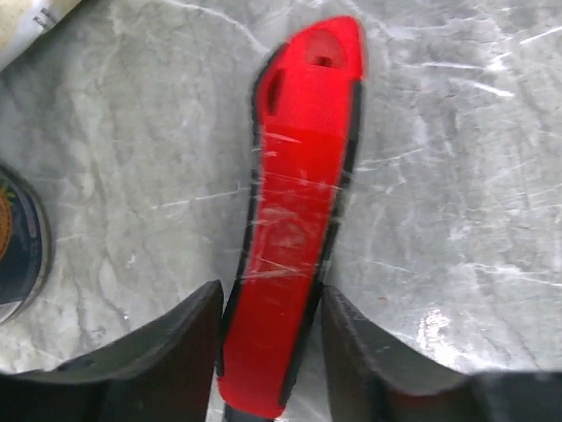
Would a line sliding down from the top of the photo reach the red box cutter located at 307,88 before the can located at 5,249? Yes
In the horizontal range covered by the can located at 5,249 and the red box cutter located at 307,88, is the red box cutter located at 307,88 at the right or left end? Right
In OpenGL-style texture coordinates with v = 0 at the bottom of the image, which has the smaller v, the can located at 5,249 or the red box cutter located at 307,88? The can
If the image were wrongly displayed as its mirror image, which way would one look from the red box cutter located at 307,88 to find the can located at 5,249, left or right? Right
